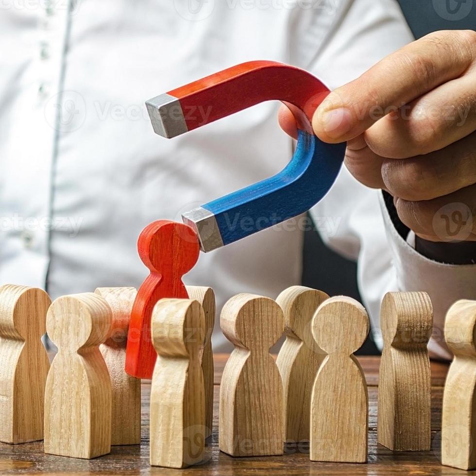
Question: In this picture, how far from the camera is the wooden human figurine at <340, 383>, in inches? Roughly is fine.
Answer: Close to 13 inches.

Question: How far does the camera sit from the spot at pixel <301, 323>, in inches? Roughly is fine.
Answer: The depth is 13 inches.

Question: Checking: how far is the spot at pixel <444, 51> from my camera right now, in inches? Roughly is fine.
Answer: Around 14 inches.

